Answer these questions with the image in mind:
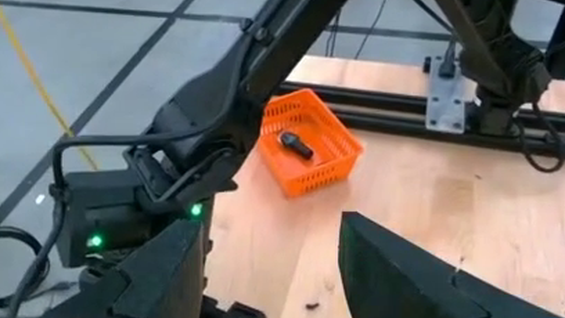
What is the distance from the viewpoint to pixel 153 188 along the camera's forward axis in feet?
1.140

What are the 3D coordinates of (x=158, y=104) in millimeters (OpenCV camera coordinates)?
(-594, -261, 2083)

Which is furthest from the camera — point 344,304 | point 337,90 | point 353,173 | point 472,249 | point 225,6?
point 225,6

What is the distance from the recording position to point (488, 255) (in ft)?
1.744

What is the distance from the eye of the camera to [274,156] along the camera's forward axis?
64.6cm

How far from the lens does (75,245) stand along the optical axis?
0.322 meters

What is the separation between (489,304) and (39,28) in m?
3.175

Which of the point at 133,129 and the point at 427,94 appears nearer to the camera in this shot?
the point at 427,94

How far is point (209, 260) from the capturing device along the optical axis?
0.533m

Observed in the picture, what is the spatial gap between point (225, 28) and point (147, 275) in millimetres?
2607

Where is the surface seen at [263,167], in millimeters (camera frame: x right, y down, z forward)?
(-28, 12, 636)

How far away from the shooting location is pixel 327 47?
7.761 feet

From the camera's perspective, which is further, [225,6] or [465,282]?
[225,6]

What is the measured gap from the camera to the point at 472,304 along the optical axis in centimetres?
6.7

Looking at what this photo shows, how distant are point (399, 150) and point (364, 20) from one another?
6.773 ft

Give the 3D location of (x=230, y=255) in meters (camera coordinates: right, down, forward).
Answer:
(-0.064, 0.115, 0.538)

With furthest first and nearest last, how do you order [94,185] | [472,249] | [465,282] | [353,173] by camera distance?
[353,173]
[472,249]
[94,185]
[465,282]

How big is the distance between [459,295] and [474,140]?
2.047ft

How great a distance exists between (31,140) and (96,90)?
417 mm

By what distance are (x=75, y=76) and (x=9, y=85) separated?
0.374 metres

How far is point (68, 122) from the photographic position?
6.599 ft

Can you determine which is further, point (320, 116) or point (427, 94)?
point (427, 94)

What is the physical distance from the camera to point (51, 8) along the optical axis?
9.385ft
